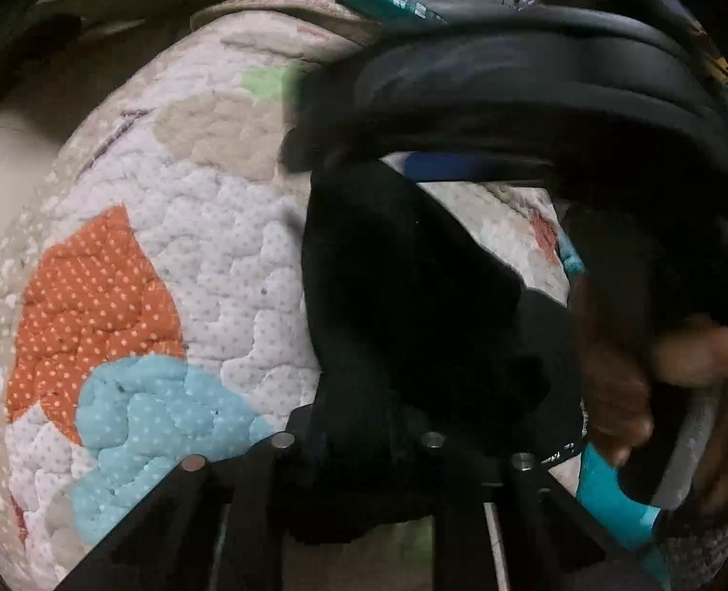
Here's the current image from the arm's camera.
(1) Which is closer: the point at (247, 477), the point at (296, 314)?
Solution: The point at (247, 477).
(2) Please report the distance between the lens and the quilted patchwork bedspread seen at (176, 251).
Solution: 101 mm.
